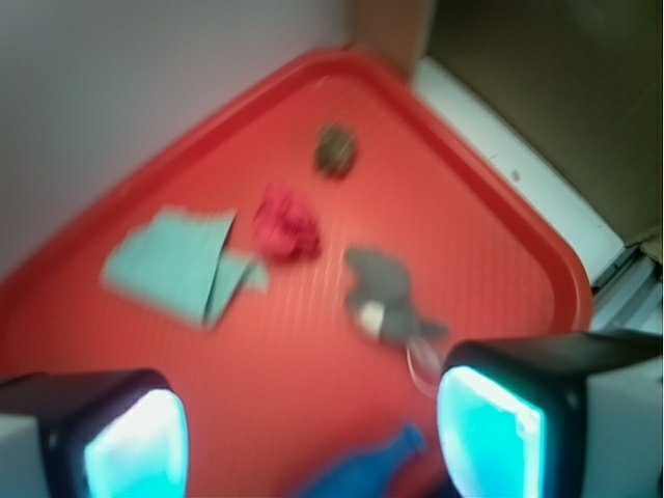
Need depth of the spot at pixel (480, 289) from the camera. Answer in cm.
23.9
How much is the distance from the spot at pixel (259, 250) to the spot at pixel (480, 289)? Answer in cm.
16.3
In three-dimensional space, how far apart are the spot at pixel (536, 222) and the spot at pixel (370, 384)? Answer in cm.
16.1
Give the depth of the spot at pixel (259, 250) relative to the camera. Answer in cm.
26.0
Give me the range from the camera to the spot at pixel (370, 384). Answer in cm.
23.0
